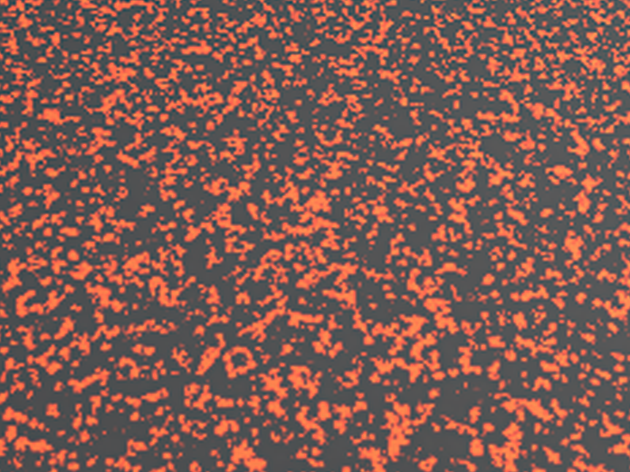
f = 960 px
| the surface at (36,305) depth estimate | 285 mm |
| the surface at (115,367) compared to the surface at (109,42), nearer | the surface at (115,367) |
| depth reading for the surface at (327,39) | 357 mm |
| the surface at (454,359) depth (from camera) | 275 mm |
| line length the surface at (36,305) to the surface at (115,367) | 32 mm |
| the surface at (316,354) depth (from camera) | 276 mm |
